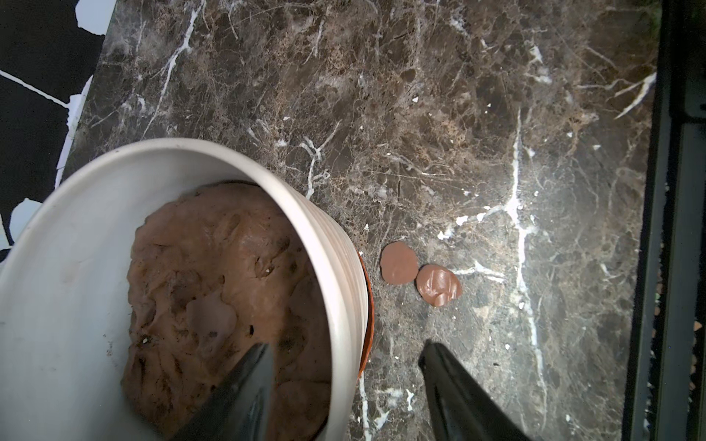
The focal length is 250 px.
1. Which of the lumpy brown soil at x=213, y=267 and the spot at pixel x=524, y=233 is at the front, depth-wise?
the lumpy brown soil at x=213, y=267
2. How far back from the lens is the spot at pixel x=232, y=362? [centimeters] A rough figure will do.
17 cm
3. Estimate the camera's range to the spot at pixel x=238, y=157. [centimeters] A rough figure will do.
12 cm
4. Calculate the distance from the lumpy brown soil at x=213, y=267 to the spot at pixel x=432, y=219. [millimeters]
210 mm
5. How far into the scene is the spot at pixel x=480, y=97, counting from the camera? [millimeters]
274 mm
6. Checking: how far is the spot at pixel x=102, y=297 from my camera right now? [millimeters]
177 mm
